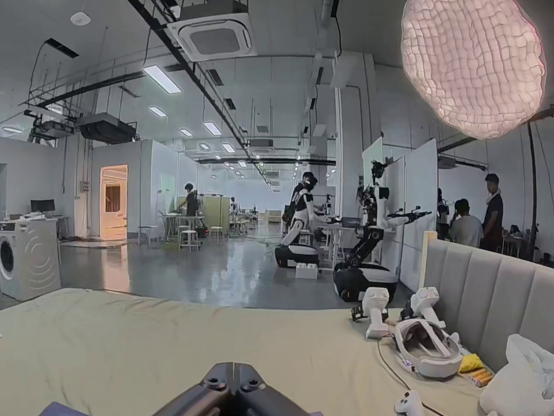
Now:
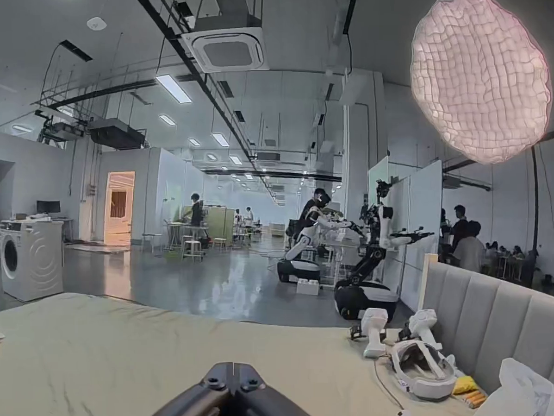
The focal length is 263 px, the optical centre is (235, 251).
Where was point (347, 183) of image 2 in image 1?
[341, 166]
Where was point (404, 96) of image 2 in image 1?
[395, 76]
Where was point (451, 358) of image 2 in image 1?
[455, 336]
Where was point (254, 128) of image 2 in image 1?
[245, 115]
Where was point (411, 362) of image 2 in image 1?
[415, 341]
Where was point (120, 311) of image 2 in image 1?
[117, 303]
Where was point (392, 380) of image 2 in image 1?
[396, 360]
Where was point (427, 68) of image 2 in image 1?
[418, 45]
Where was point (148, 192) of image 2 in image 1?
[142, 185]
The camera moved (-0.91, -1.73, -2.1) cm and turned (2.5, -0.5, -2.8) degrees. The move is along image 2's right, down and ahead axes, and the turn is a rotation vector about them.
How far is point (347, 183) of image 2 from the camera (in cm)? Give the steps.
Same point in image 1: (341, 166)
Lens distortion: too large to triangulate
Depth ≈ 570.4 cm
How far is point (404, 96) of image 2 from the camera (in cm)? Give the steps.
Same point in image 1: (395, 76)
Lens distortion: too large to triangulate
Depth ≈ 549.9 cm
